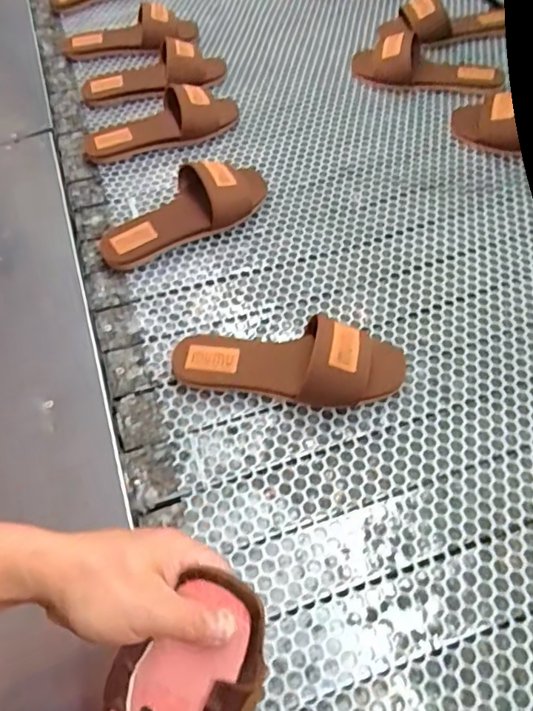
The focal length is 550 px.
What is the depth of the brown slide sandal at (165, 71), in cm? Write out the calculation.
Opposite edges: (81, 90), (226, 63)
Actual size ≈ 25.2 cm
Size in pixels = √((226 - 81)² + (90 - 63)²) = 147 px
Distance = focal length × actual size / size in pixels = 550 × 25.2 / 147 = 94.3 cm
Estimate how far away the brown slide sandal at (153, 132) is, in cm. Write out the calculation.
Opposite edges: (84, 139), (236, 104)
Actual size ≈ 24.4 cm
Size in pixels = √((236 - 84)² + (139 - 104)²) = 156 px
Distance = focal length × actual size / size in pixels = 550 × 24.4 / 156 = 86.0 cm
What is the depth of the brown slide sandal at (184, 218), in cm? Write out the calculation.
Opposite edges: (98, 248), (263, 180)
Actual size ≈ 23.8 cm
Size in pixels = √((263 - 98)² + (248 - 180)²) = 178 px
Distance = focal length × actual size / size in pixels = 550 × 23.8 / 178 = 73.5 cm
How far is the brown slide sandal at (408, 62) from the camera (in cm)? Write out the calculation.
Opposite edges: (351, 67), (503, 76)
Actual size ≈ 24.9 cm
Size in pixels = √((503 - 351)² + (76 - 67)²) = 152 px
Distance = focal length × actual size / size in pixels = 550 × 24.9 / 152 = 90.1 cm
